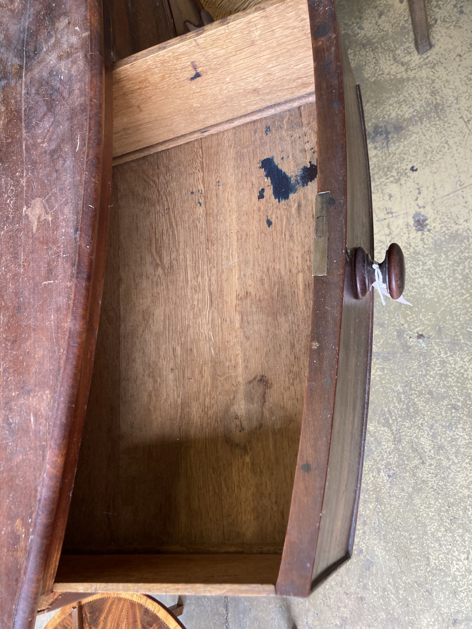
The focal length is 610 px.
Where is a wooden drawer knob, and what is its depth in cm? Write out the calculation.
Pixel: (385, 269)
Opposite edges: (353, 275), (404, 268)
Size in pixels = sqrt((404 - 353)**2 + (275 - 268)**2) = 51 px
True size ~ 4.5 cm
Distance = focal length * true size / size in pixels = 610 * 4.5 / 51 = 53.8 cm
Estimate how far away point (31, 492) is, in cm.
59.1
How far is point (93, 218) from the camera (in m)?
0.63
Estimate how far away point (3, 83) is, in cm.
73.1
